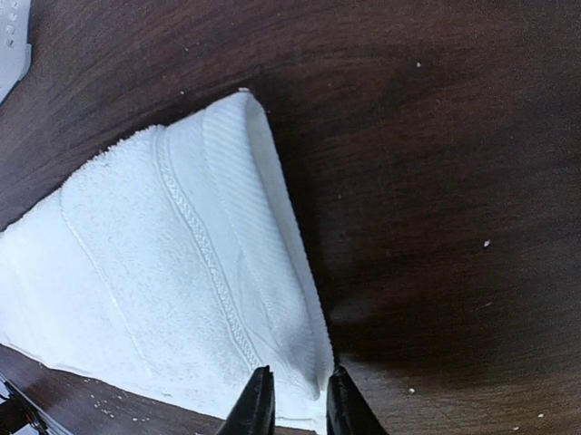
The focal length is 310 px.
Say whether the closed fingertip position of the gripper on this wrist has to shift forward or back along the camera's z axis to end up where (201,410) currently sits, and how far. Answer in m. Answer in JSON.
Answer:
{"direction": "forward", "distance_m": 0.039}

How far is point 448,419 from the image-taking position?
3.64 inches

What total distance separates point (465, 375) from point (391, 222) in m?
0.064

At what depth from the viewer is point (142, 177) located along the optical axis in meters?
0.093

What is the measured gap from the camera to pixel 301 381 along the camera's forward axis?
8.8 centimetres

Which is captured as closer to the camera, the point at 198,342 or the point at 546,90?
the point at 546,90

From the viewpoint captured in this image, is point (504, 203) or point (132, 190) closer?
point (504, 203)

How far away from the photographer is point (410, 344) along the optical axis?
0.092 m

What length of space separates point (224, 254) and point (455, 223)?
2.71 inches

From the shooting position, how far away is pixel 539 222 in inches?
2.80

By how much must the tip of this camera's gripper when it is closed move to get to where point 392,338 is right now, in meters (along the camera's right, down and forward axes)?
(0.031, -0.014, 0.002)

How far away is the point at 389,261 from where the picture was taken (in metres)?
0.089

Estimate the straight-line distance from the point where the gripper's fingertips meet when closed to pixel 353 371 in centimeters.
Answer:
2.2

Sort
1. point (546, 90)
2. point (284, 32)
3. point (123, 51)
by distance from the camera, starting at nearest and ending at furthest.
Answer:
1. point (546, 90)
2. point (284, 32)
3. point (123, 51)

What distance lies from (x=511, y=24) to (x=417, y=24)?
0.030 meters

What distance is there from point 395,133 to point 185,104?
2.85 inches

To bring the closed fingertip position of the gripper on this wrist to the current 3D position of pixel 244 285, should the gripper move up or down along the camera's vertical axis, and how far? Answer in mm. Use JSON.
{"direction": "up", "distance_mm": 33}

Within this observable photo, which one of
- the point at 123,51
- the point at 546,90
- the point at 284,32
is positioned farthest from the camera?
the point at 123,51

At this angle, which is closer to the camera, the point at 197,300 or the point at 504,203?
the point at 504,203

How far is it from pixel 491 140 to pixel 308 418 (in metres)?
0.120

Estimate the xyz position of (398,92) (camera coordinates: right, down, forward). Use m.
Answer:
(0.029, -0.034, 0.078)

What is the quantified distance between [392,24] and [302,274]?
0.255 feet

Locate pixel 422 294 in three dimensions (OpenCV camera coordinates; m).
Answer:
(0.039, 0.025, 0.088)

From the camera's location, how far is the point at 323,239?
0.095 m

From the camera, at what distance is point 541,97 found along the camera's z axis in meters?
0.064

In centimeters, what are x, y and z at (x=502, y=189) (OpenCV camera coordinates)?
(5.9, -0.7, 7.4)

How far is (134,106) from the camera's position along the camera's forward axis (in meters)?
0.110
